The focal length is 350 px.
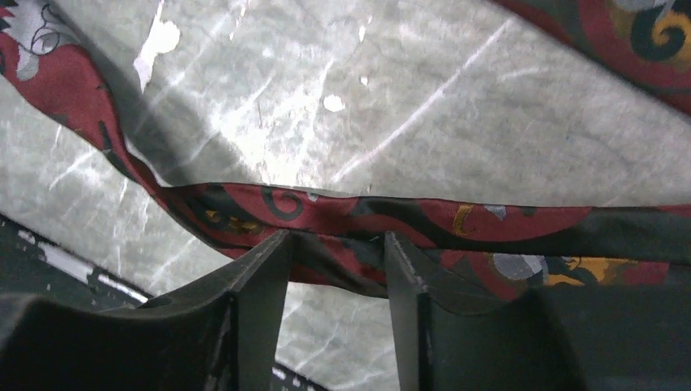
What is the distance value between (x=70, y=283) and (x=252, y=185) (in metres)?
0.133

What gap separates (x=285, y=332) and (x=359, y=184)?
0.088 m

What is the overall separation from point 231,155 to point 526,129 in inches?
4.87

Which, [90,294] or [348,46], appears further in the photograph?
[90,294]

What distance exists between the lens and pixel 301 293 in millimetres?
171

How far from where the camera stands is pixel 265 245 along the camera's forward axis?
12.3cm

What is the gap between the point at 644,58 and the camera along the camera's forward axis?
0.378ft

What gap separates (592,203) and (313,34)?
126mm

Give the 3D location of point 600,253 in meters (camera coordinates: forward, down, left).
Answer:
(0.133, 0.023, -0.094)

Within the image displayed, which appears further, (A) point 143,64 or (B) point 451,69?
(A) point 143,64

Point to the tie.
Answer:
(521, 224)

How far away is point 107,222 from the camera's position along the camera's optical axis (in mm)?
184

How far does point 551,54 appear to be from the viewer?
124 mm

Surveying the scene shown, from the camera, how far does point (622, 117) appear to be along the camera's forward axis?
12.5 cm

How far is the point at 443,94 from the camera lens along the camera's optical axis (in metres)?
0.135

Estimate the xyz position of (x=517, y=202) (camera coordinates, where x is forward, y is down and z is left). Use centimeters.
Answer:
(14.0, 0.3, -6.6)

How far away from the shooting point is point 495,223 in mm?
137

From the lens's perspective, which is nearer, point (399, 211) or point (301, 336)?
point (399, 211)
